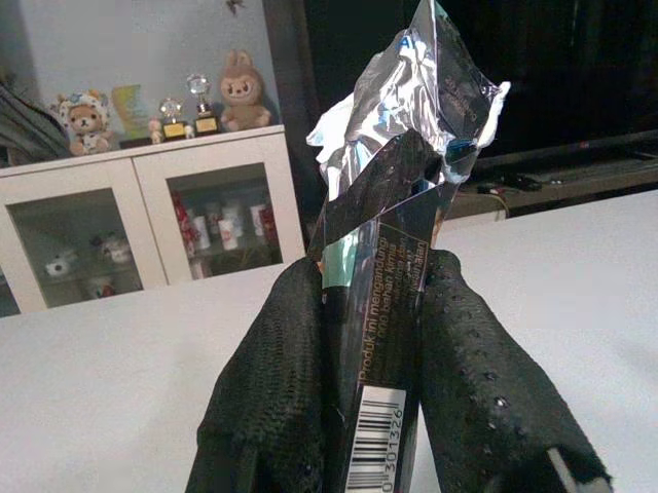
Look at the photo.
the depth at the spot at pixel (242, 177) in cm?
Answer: 98.2 centimeters
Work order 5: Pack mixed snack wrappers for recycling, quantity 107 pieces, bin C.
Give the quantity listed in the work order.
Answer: 107 pieces
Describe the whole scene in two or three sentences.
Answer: Two black gripper fingers hold a crumpled, shiny piece of packaging above a white surface. Behind it is a white cabinet with glass-fronted doors, with plush toys and trophies on top. A large dark screen stands on the right side of the background.
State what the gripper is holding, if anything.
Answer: The gripper is holding a crumpled black and silver wrapper with a barcode on it.
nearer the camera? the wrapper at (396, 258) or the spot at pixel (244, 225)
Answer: the wrapper at (396, 258)
